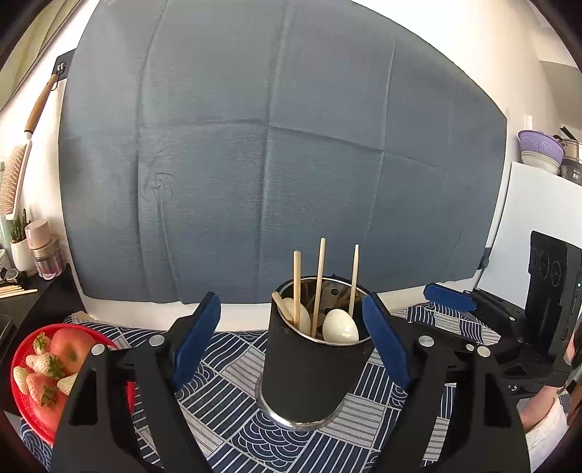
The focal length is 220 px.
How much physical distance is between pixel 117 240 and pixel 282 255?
0.955 feet

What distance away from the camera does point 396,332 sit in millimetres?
80

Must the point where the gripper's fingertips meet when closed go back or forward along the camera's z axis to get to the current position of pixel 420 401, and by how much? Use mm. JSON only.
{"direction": "back", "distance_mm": 86}

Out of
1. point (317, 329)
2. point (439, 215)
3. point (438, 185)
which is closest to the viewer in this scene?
point (317, 329)

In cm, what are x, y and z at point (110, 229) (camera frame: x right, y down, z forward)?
(-29.9, -1.2, 28.5)

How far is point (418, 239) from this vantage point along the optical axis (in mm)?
457

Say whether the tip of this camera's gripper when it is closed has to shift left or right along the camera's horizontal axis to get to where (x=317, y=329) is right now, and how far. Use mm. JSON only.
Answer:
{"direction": "right", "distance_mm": 29}

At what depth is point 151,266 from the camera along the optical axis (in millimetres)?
328

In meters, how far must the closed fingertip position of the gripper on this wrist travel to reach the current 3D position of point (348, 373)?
0.103

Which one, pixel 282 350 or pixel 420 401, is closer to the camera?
pixel 420 401

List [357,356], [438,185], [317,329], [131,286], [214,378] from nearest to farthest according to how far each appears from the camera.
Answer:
1. [357,356]
2. [317,329]
3. [214,378]
4. [131,286]
5. [438,185]

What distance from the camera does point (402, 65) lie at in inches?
11.62

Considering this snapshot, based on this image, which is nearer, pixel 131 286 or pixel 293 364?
pixel 293 364

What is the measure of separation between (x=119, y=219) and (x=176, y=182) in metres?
0.121

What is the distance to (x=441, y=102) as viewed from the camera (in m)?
0.343

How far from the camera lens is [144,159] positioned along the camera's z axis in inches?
10.43

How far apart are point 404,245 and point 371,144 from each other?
9.26 inches

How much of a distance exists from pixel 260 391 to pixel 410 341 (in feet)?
0.785

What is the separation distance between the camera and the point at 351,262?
425 mm

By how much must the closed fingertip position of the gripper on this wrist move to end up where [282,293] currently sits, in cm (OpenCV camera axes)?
(-0.7, 1.8, 7.5)

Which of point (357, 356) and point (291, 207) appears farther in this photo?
point (291, 207)

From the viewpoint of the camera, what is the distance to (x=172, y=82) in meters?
0.231

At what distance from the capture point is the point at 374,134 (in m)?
0.339

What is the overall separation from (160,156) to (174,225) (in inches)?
4.22

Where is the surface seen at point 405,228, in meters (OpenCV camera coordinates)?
(0.245, -0.018, 0.432)

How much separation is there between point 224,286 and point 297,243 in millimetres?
149

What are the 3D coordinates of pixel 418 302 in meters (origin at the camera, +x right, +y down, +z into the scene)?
(0.316, 0.161, 0.473)
